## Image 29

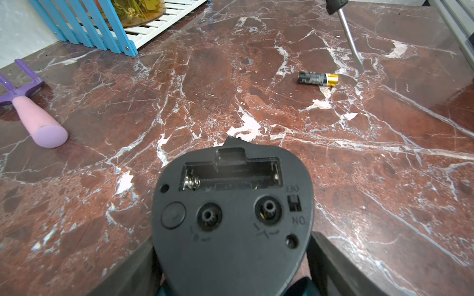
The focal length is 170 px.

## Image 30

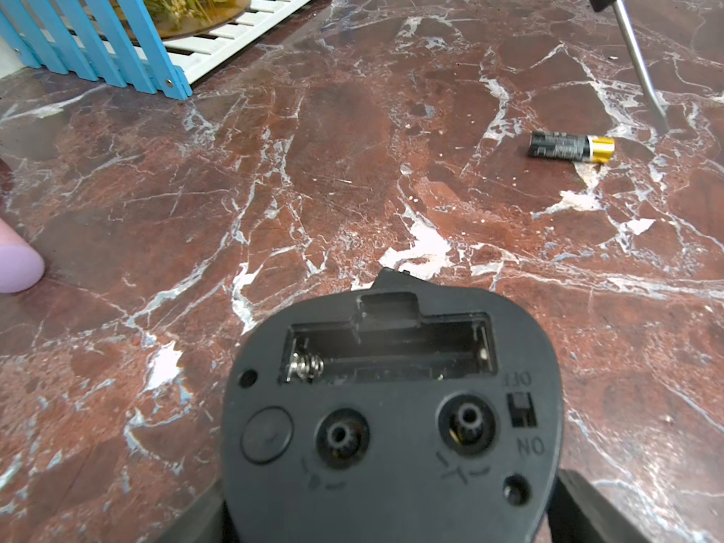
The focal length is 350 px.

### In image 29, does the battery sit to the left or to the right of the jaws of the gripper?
right

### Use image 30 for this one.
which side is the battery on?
right

